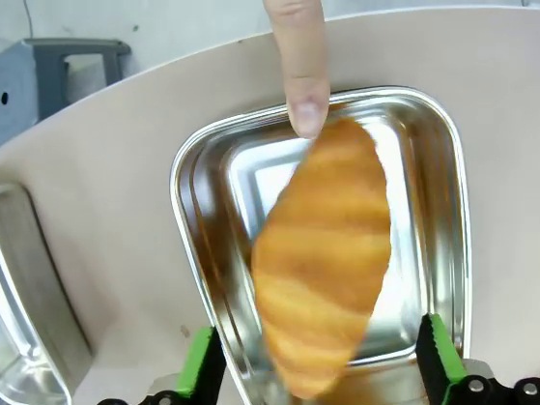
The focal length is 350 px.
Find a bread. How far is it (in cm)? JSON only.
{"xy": [322, 250], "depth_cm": 16.2}
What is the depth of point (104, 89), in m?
0.186
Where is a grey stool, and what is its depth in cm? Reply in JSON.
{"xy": [25, 79], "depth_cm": 60.2}
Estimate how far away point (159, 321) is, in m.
0.237
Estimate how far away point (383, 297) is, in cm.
21.6
